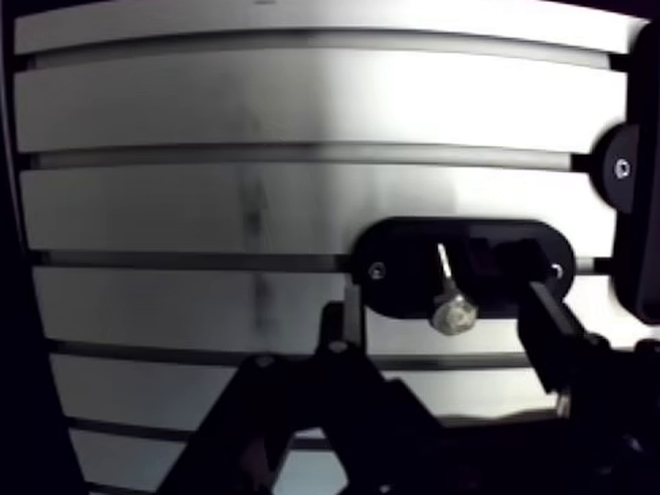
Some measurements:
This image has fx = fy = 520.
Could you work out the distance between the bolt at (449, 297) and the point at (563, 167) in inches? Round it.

4

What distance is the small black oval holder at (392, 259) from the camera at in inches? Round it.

9

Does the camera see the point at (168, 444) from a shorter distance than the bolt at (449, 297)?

No.

